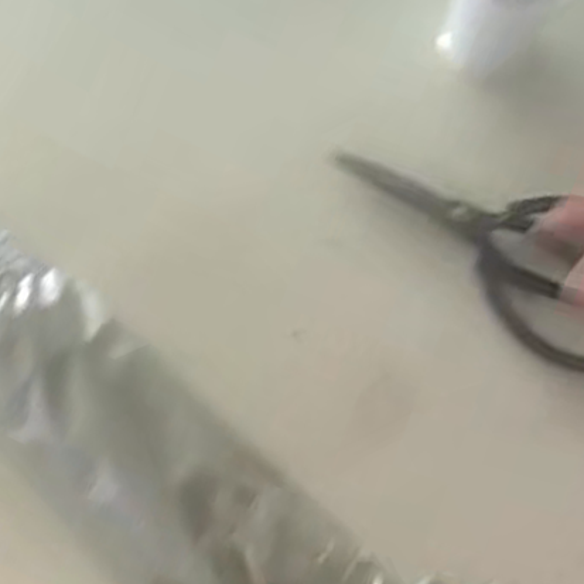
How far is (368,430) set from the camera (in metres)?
0.619

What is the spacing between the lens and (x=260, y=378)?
625mm

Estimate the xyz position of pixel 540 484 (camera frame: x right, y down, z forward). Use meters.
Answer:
(0.137, 0.107, 0.607)

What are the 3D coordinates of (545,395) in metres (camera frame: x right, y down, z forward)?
(0.144, 0.059, 0.628)

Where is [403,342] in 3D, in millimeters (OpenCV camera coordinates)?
(66, 31, 649)

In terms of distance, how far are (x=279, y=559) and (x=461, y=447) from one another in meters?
0.160

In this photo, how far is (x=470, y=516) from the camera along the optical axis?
1.964ft

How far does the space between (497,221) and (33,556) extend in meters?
0.346

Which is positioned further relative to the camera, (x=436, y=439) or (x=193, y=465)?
(x=436, y=439)

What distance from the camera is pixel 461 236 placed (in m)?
0.680

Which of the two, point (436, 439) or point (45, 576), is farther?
point (436, 439)

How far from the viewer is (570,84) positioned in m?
0.755

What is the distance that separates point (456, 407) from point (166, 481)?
0.192m

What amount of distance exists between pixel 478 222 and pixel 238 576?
29.5 centimetres

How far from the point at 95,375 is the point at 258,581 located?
0.134 meters

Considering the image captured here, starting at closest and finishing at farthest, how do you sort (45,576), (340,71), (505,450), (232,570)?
(232,570) → (45,576) → (505,450) → (340,71)

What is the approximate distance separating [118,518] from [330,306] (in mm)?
209

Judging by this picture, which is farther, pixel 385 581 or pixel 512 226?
pixel 512 226

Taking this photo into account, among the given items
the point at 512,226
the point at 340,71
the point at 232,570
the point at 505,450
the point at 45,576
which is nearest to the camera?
the point at 232,570

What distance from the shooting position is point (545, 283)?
66.2 cm

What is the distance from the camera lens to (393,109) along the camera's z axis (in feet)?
3.623

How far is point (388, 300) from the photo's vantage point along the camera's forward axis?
660mm

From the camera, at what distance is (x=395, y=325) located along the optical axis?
0.656 meters
